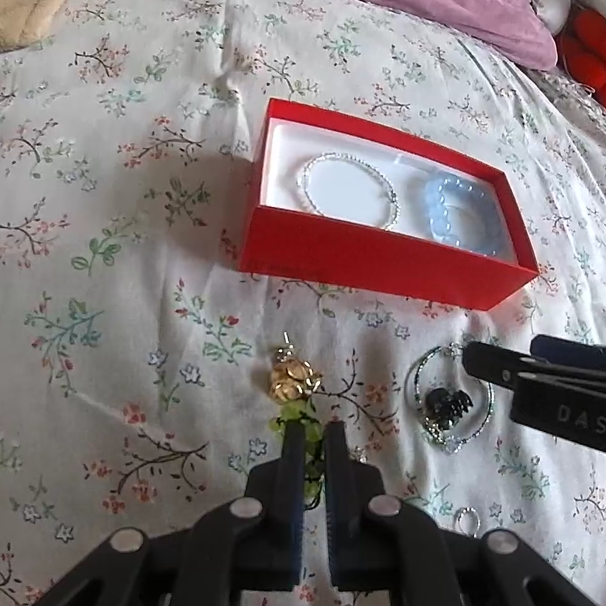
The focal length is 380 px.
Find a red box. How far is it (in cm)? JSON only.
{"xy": [340, 253], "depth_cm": 19.7}
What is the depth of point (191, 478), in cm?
15.9
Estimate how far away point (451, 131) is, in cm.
33.2
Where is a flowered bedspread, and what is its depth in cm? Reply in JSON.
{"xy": [53, 342], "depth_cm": 16.1}
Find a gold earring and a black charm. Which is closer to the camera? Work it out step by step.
Gold earring: at (295, 379), depth ≈ 19.0 cm
Black charm: at (447, 407), depth ≈ 21.1 cm
Comparison: 19.0 < 21.1
Answer: gold earring
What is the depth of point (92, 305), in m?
0.173
